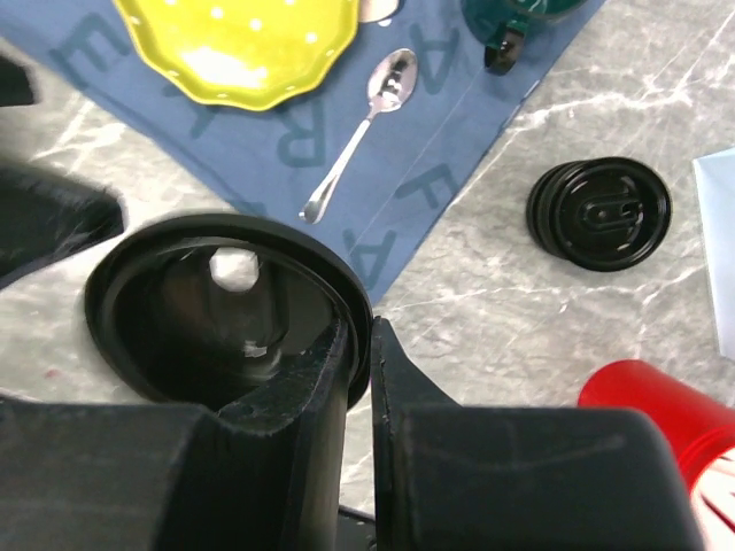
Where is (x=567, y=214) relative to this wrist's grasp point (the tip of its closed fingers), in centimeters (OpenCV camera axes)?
(15.8, -6.5, 20.9)

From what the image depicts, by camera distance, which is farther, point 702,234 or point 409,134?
point 702,234

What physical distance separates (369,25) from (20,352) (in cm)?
43.4

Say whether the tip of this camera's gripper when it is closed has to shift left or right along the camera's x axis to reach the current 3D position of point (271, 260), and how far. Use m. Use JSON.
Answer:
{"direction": "left", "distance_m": 0.024}

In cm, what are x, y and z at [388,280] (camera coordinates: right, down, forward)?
(1.2, 0.7, 42.9)

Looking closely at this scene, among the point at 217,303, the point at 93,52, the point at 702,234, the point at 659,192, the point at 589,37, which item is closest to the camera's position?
the point at 217,303

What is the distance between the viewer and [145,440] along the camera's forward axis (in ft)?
0.112

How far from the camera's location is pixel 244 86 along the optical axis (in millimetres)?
381

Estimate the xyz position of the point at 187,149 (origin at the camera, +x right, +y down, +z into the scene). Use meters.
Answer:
(-0.164, -0.108, 0.392)

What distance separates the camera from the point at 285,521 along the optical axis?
69 mm

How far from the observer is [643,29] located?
0.411 metres

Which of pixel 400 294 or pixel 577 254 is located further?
pixel 400 294

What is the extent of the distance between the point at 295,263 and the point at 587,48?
16.15 inches

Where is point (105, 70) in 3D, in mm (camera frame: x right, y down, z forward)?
(-228, -170, 376)

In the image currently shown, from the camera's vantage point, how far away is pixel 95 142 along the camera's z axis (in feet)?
1.278

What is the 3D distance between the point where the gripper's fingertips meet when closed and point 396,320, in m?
0.291

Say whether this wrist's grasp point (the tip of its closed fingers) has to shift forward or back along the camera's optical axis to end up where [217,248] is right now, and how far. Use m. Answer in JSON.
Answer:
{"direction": "back", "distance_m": 0.026}

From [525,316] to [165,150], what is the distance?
14.50 inches

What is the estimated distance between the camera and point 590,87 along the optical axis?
0.416 meters

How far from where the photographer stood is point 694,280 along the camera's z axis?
458mm

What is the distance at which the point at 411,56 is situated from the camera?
382 mm

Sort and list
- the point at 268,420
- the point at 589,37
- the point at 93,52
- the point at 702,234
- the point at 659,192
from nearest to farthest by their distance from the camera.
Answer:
the point at 268,420 → the point at 659,192 → the point at 93,52 → the point at 589,37 → the point at 702,234

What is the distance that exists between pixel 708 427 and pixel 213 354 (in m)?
0.372

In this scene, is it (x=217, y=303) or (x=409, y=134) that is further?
(x=409, y=134)

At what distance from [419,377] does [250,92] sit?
1.162ft

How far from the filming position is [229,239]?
0.122 m

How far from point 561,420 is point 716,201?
20.36 inches
